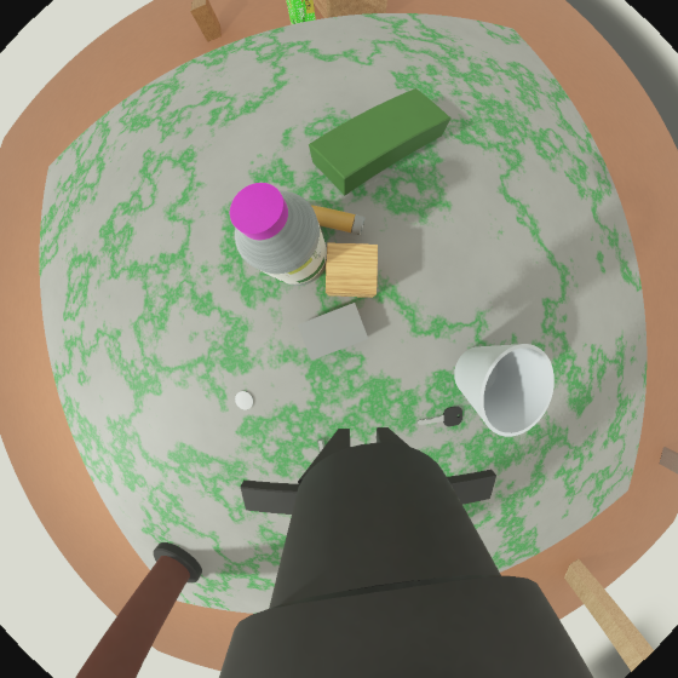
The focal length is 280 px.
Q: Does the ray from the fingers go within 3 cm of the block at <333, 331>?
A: No
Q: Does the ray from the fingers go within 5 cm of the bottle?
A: No
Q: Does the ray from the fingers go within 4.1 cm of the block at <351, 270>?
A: No
